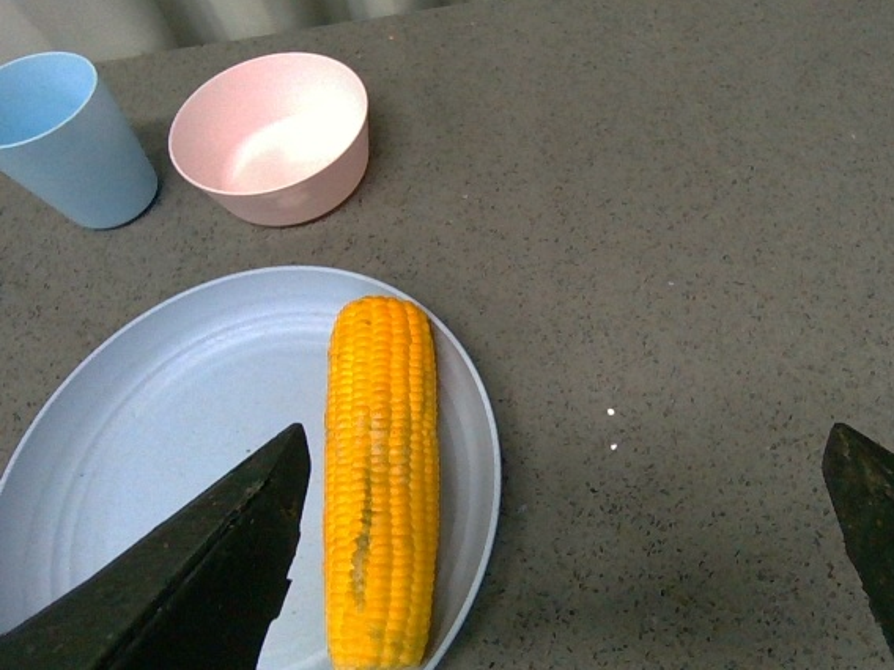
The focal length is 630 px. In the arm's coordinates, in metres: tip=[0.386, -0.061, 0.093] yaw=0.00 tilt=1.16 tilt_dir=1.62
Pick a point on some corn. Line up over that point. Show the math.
Corn: at (383, 464)
Going straight down, the gripper lands at: (570, 632)
Offset right in the image ≈ -0.070 m
Offset up in the image ≈ 0.052 m
Image right, in the arm's axes = (cos(yaw), sin(yaw)) = (cos(0.00), sin(0.00)) = (1.000, 0.000)
Image up, in the arm's axes = (-sin(yaw), cos(yaw)) = (0.000, 1.000)
Move = offset right × image right + offset up × image up = -0.070 × (1.000, 0.000) + 0.052 × (0.000, 1.000) = (-0.070, 0.052) m
New position = tip + move = (0.386, -0.061) + (-0.070, 0.052) = (0.316, -0.009) m
Distance to move = √((-0.070)² + 0.052²) = 0.087 m
Lined up before the move (within 0.02 m)? 0.087 ≥ 0.02, so no
